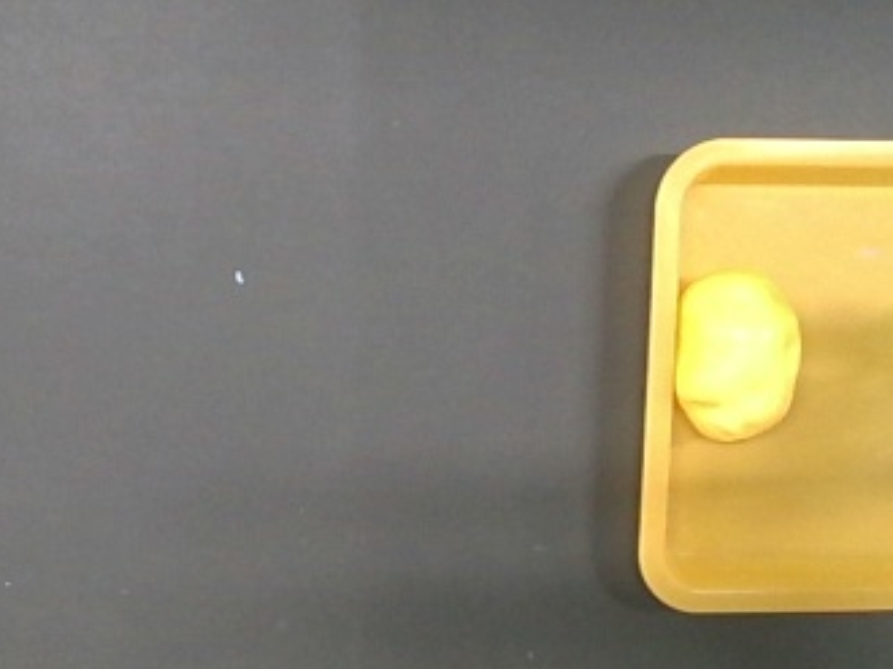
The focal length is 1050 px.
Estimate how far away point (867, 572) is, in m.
0.601
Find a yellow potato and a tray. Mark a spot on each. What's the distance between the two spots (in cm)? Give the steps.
Yellow potato: at (740, 348), depth ≈ 54.5 cm
Tray: at (891, 497), depth ≈ 60.6 cm
Offset in the image plane ≈ 14.4 cm
Depth offset = 60.6 - 54.5 = 6.1 cm
Total distance = sqrt(offset in the image plane^2 + depth offset^2) = sqrt(14.4^2 + 6.1^2) = 15.6 cm
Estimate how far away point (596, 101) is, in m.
0.576
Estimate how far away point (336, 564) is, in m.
0.603
